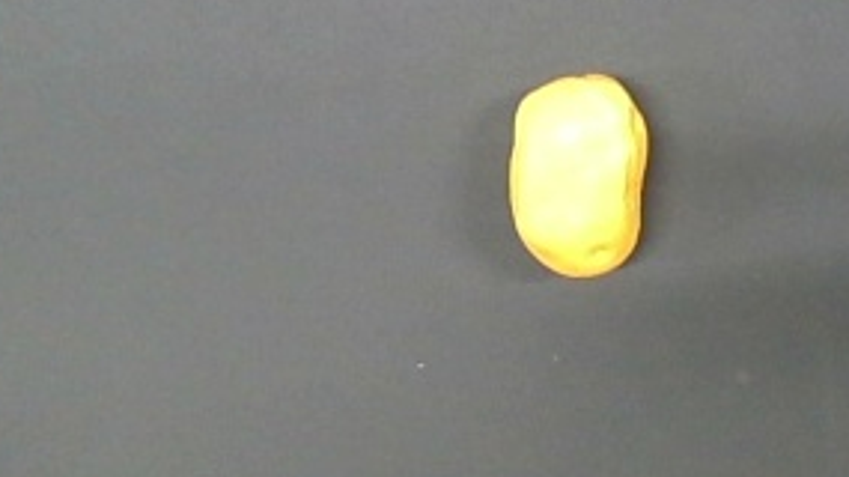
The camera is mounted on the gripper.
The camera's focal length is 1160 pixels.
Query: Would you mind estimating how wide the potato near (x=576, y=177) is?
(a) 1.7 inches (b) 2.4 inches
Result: (b)
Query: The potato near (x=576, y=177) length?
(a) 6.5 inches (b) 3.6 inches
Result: (b)
